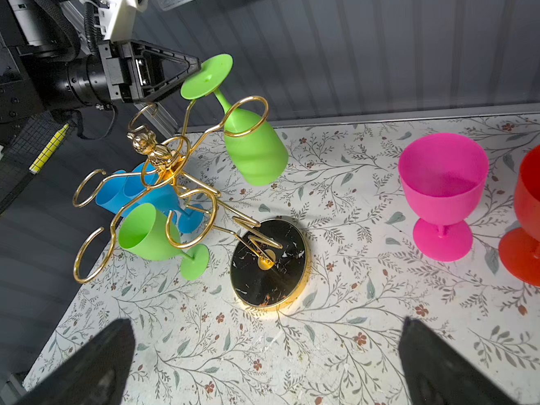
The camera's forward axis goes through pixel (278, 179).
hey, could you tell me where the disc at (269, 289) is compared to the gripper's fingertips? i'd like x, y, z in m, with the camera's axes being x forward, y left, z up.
(0.371, -0.005, -0.125)
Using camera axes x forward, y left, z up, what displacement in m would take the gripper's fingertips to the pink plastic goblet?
(0.244, -0.219, 0.068)
